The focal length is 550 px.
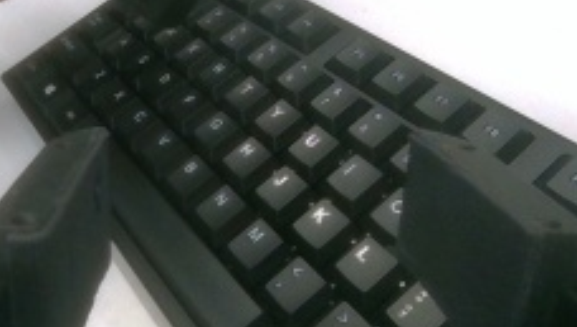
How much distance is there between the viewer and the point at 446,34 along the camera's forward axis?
24.6 centimetres

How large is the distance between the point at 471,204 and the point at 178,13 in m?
0.150

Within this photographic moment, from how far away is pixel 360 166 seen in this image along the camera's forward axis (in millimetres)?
185

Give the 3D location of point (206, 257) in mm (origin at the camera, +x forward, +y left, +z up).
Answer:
(177, 27, -30)

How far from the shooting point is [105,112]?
223 mm

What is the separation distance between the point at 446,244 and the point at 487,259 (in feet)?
0.034

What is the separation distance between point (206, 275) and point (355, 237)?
0.156ft

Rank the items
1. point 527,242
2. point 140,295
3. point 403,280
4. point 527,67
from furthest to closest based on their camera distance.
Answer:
point 527,67
point 140,295
point 403,280
point 527,242

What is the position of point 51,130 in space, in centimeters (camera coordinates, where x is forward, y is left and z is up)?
(22.8, 10.3, 1.4)

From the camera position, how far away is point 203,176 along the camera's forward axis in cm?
19.4

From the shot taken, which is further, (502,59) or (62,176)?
(502,59)

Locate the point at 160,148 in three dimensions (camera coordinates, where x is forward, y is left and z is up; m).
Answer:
(0.206, 0.049, 0.006)

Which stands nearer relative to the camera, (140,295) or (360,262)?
(360,262)

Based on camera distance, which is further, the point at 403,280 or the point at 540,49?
the point at 540,49

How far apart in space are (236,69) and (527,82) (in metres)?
0.112

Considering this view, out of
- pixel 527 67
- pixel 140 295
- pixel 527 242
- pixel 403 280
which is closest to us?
pixel 527 242

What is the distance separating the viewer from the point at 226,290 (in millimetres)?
169

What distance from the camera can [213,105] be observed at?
220mm

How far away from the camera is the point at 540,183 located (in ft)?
0.574

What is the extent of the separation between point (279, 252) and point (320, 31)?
98 millimetres

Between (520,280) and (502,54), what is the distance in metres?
0.177

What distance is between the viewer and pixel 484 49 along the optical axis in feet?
0.778

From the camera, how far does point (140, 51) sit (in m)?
0.241
